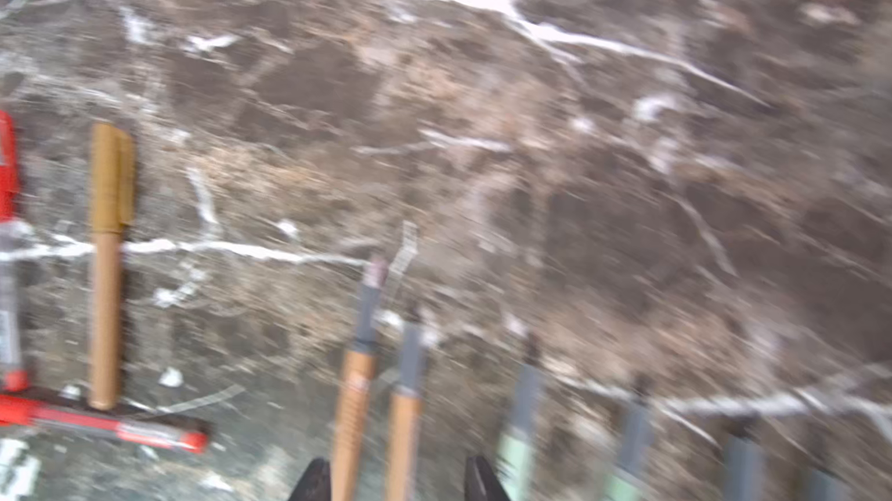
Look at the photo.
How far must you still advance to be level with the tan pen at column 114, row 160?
0.139 metres
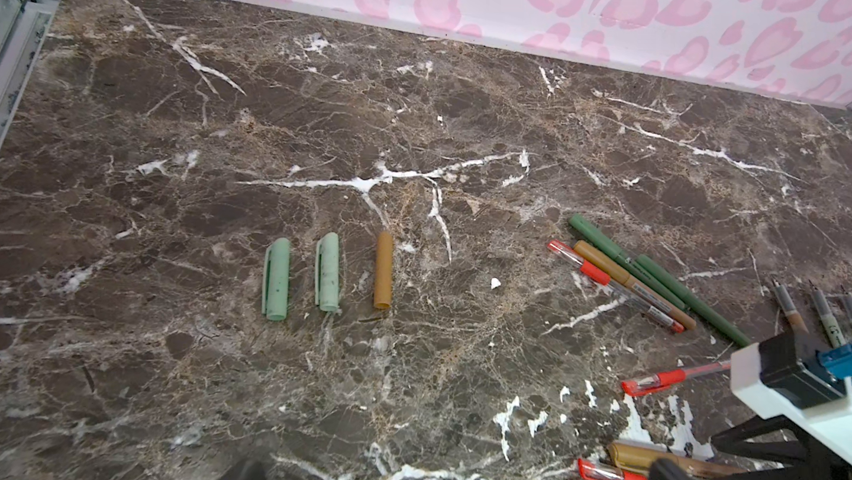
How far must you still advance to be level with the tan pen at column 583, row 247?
0.281 metres
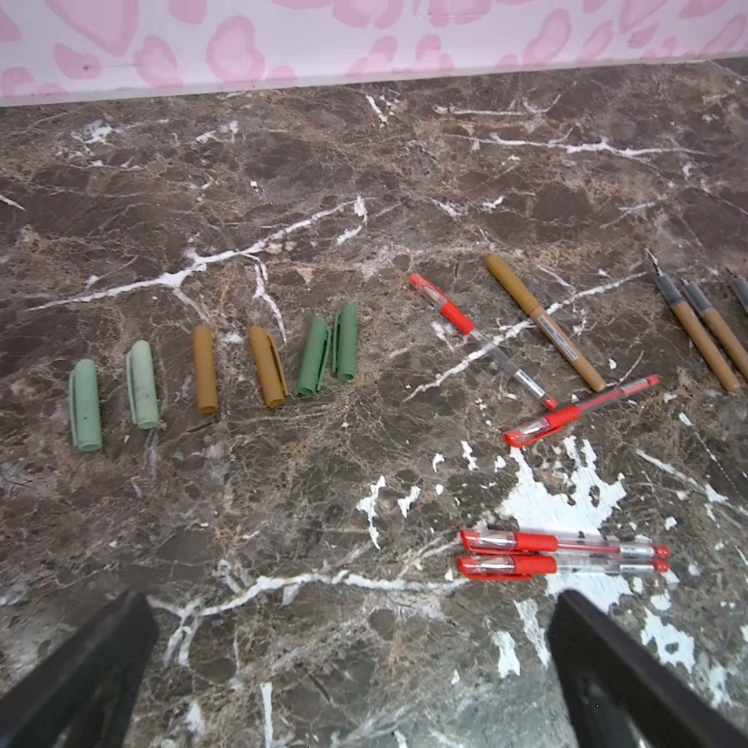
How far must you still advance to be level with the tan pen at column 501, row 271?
0.299 metres
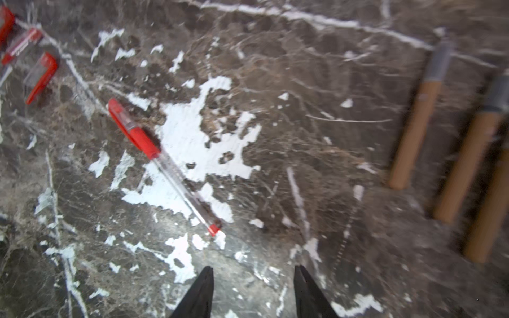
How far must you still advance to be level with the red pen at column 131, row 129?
0.090 metres
